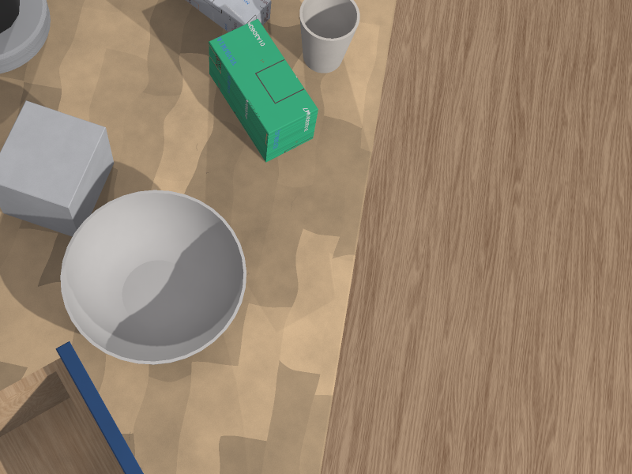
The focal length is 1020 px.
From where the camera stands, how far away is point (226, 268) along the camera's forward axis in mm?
1061

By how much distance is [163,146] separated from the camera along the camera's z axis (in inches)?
44.82

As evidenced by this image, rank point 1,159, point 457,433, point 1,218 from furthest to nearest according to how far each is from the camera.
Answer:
point 457,433
point 1,218
point 1,159

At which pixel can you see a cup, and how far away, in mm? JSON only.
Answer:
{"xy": [329, 26], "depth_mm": 1180}

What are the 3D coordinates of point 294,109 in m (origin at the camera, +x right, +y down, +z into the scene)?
(-0.023, -0.136, 1.089)

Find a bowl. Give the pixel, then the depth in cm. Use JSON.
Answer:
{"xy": [153, 276], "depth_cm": 107.9}

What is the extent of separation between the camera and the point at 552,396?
66.81 inches

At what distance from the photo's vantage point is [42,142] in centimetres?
103.3

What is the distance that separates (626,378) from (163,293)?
0.955 metres

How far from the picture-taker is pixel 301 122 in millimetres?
1097

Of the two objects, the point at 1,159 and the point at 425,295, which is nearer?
the point at 1,159

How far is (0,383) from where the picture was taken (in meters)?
1.029

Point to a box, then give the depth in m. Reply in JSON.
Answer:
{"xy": [53, 168], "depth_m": 1.023}

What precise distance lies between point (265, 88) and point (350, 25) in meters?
0.133

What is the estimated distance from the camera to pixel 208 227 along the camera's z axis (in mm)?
1066

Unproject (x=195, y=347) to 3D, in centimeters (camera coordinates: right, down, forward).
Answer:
(-12.0, 11.0, 102.2)

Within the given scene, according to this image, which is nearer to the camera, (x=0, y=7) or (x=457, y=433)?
(x=0, y=7)

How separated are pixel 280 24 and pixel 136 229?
1.029 ft

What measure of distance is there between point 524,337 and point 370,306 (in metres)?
0.264

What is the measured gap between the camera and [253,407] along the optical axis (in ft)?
3.419
